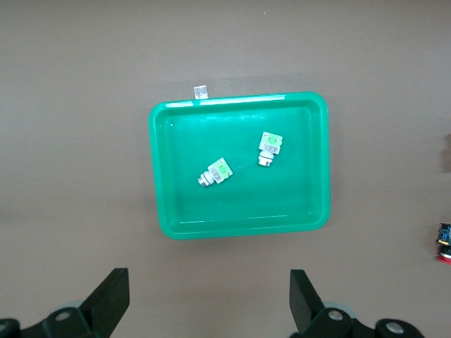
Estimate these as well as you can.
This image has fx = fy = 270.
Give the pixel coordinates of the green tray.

(239, 226)

